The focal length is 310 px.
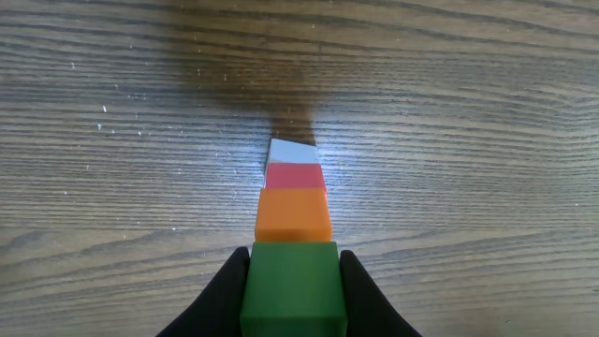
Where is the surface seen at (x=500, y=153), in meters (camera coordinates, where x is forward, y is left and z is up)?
(0.179, -0.119, 0.011)

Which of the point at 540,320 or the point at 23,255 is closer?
the point at 23,255

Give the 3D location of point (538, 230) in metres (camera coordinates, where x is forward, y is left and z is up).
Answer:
(0.207, -0.164, -0.040)

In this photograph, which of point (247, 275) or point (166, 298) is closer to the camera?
point (247, 275)

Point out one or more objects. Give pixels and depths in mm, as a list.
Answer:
- pale cube (292, 149): 164 mm

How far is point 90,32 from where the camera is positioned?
14.0cm

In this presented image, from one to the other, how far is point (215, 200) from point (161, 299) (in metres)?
0.098

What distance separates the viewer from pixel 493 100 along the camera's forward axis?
0.164 meters

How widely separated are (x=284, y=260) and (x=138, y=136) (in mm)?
122

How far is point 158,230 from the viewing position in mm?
193

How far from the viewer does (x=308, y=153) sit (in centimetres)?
16.5

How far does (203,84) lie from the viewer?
0.154 metres

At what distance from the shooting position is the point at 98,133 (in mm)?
163

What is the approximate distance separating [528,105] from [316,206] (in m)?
0.140

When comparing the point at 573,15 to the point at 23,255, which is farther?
the point at 23,255

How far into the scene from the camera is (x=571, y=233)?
0.209 metres

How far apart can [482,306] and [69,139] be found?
12.05 inches

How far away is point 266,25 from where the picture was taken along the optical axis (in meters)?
0.143
